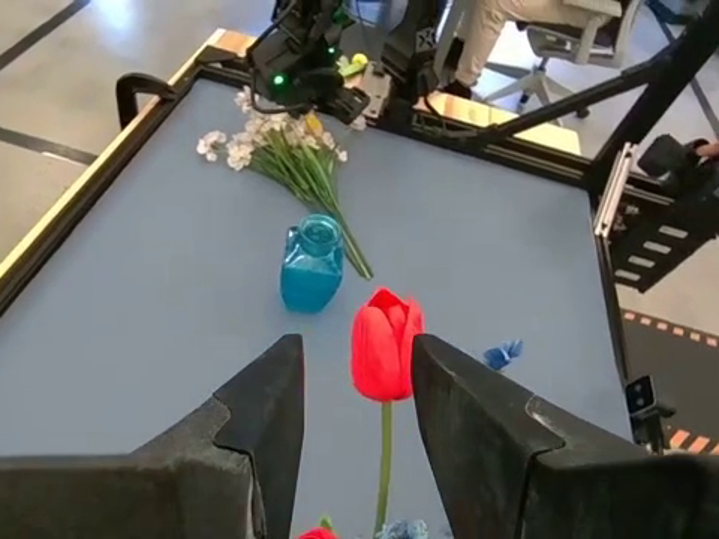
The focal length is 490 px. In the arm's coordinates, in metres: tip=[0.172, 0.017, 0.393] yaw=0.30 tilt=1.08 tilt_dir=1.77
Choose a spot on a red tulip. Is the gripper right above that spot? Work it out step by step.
Red tulip: pixel (387, 345)
Going straight down, the gripper lands: below the picture
Error right in the picture ≈ 0.033 m
Error up in the picture ≈ 0.052 m
Picture right, in the arm's axes = (cos(yaw), sin(yaw)) = (cos(0.30), sin(0.30)) = (0.955, 0.296)
Picture up, in the arm's axes = (-sin(yaw), cos(yaw)) = (-0.296, 0.955)
Move = error right * picture right + error up * picture up = 0.033 * (0.955, 0.296) + 0.052 * (-0.296, 0.955) = (0.016, 0.059) m
Goal = tip + move = (0.172, 0.017) + (0.016, 0.059) = (0.188, 0.076) m
Length of the move = sqrt(0.016^2 + 0.059^2) = 0.061 m
Lined up (within 0.02 m)? 0.061 >= 0.02, so no
